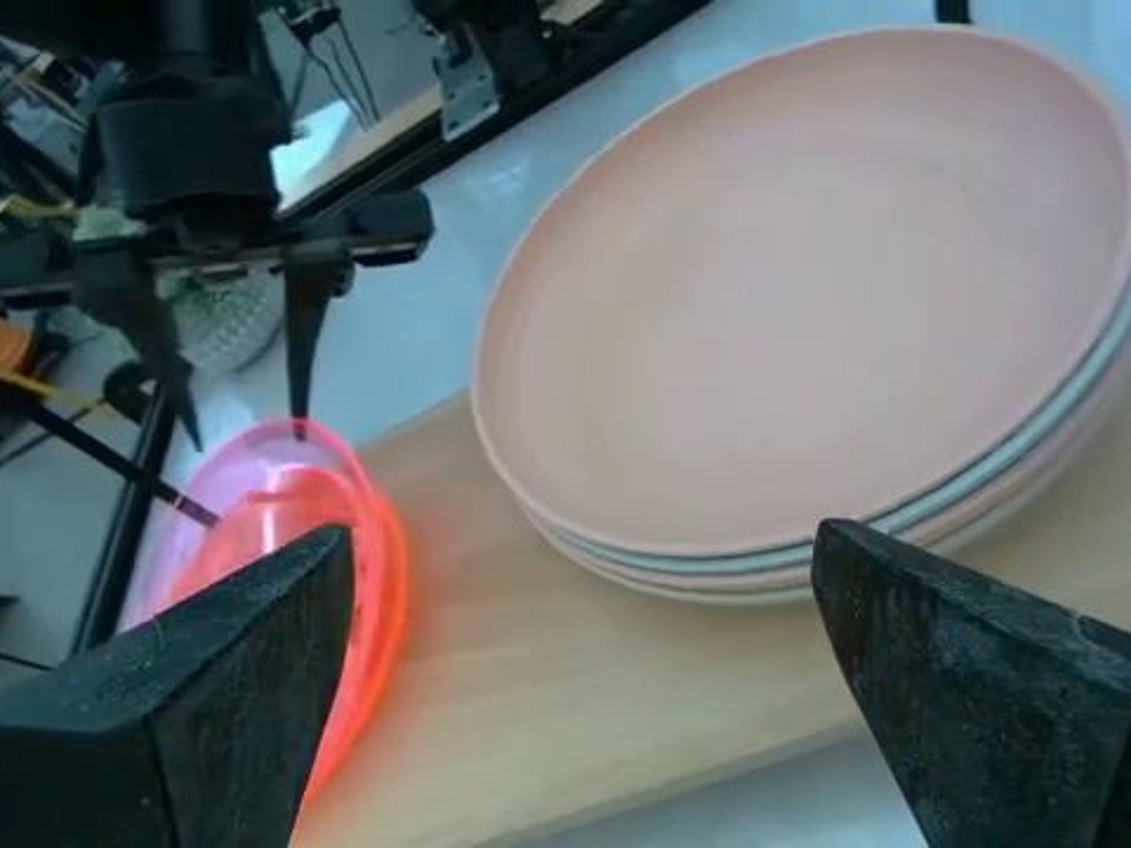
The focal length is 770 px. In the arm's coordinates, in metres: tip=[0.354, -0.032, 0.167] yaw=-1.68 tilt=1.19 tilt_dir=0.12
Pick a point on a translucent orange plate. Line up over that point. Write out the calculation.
Translucent orange plate: pixel (283, 486)
Spot straight below the gripper: (812, 819)
Gap right in the image: about -0.196 m
Gap up in the image: about 0.172 m
Image right, in the arm's axes = (cos(yaw), sin(yaw)) = (cos(-1.68), sin(-1.68)) = (-0.109, -0.994)
Image up, in the arm's axes = (-sin(yaw), cos(yaw)) = (0.994, -0.109)
Move = gap right * image right + gap up * image up = -0.196 * (-0.109, -0.994) + 0.172 * (0.994, -0.109) = (0.192, 0.176) m
New position = tip + move = (0.354, -0.032) + (0.192, 0.176) = (0.546, 0.144) m
Distance to move = sqrt(0.192^2 + 0.176^2) = 0.260 m
Lined up to begin with (within 0.02 m)? 0.260 >= 0.02, so no
